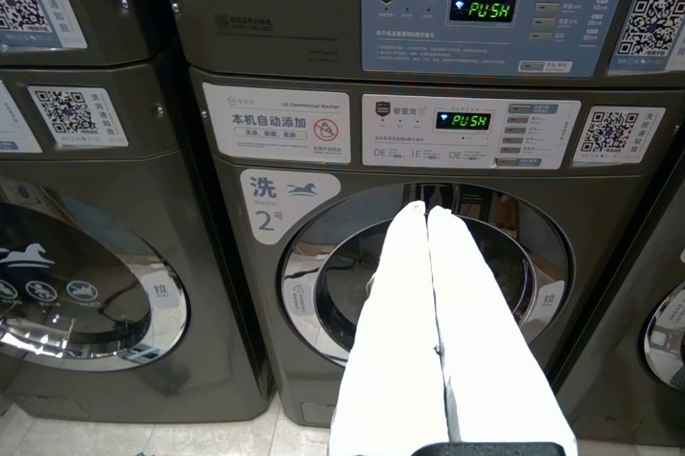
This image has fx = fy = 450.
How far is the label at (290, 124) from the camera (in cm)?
60.9
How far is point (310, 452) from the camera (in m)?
1.215
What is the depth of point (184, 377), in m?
1.080
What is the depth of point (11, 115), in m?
0.596
